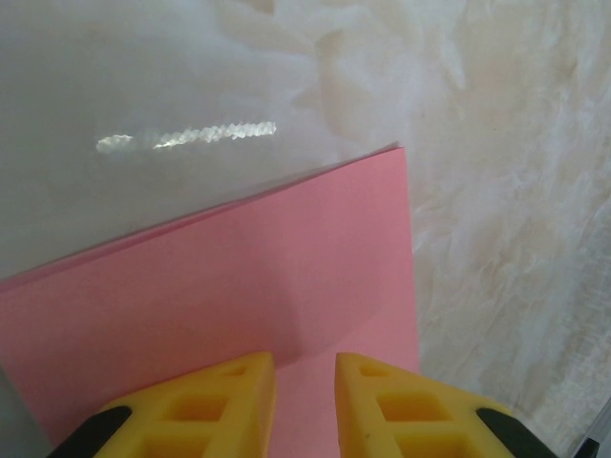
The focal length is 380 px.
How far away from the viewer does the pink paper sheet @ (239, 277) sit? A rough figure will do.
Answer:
8 cm
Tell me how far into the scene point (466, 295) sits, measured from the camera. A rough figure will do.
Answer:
15 cm
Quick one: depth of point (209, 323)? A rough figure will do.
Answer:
8 cm
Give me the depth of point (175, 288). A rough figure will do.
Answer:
7 cm
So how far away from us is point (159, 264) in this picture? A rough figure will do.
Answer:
7 cm
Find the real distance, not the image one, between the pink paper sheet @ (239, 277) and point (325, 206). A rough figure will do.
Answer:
3 cm
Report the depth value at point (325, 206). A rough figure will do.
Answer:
9 cm
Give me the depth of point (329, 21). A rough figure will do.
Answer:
8 cm
